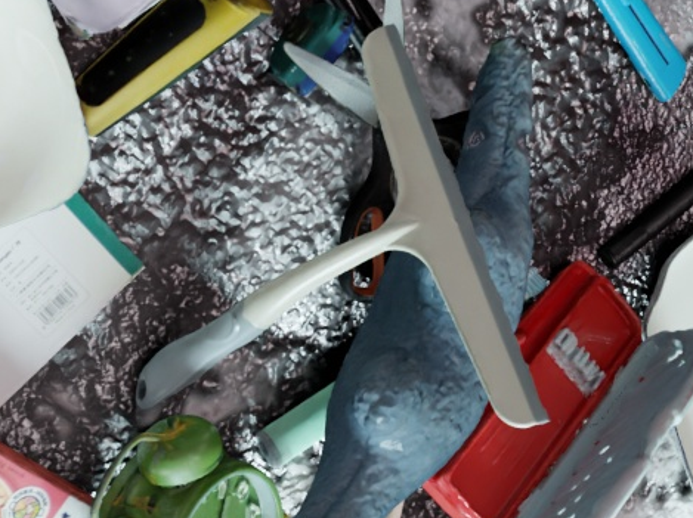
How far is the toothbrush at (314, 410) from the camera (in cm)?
88.5
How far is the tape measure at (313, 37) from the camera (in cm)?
81.1
